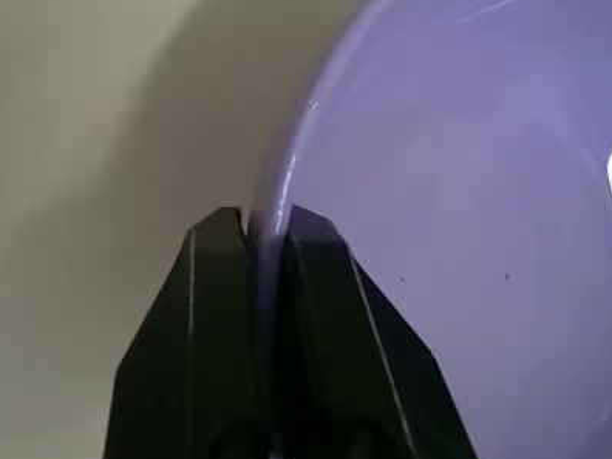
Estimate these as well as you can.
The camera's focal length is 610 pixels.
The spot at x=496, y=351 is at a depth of 144 millimeters.
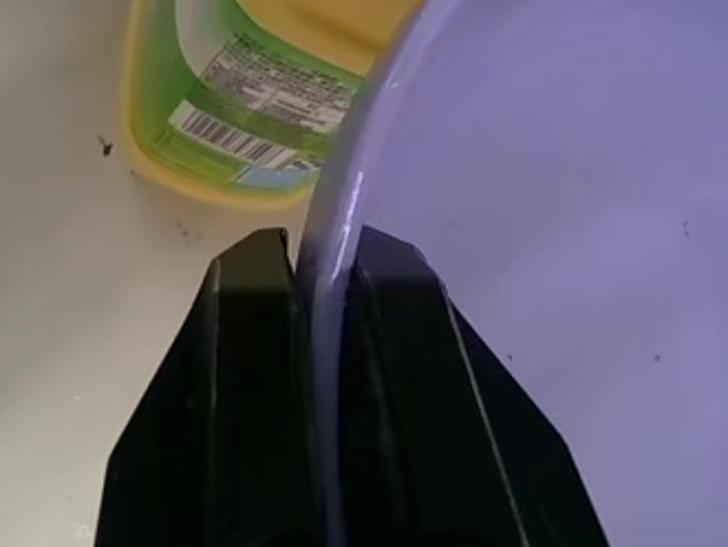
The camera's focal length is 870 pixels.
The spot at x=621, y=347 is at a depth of 136 millimeters.
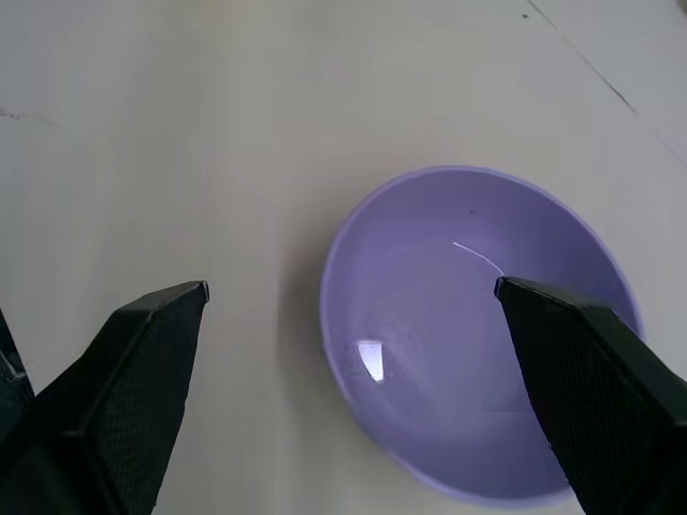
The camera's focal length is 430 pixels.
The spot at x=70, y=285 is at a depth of 191 millimeters.
